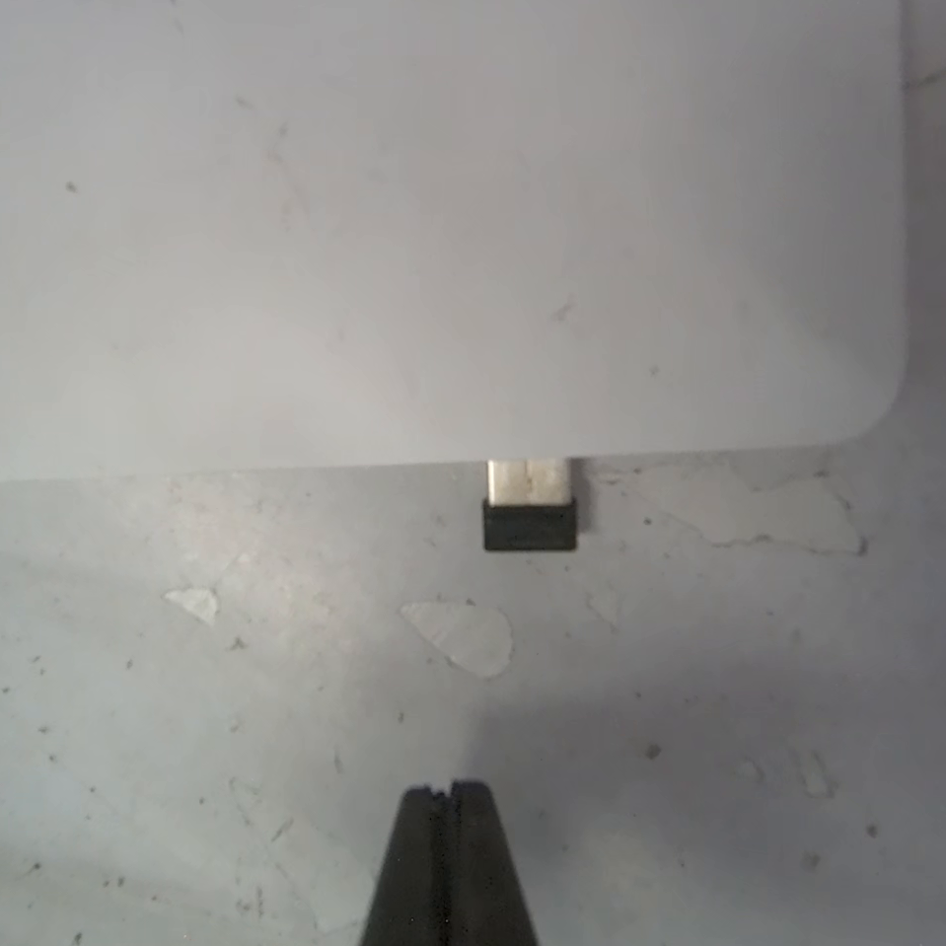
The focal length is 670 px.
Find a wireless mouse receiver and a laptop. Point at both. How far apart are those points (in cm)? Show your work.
Wireless mouse receiver: pixel (531, 506), depth: about 10.4 cm
Laptop: pixel (221, 175), depth: about 9.9 cm
Offset across the image: about 6.6 cm
Depth offset = 10.4 - 9.9 = 0.5 cm
Distance = sqrt(offset across the image^2 + depth offset^2) = sqrt(6.6^2 + 0.5^2) = 6.6 cm
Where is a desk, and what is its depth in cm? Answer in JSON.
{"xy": [19, 738], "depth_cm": 11.8}
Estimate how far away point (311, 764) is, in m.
0.11
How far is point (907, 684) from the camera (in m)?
0.10
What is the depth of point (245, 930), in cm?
11.6
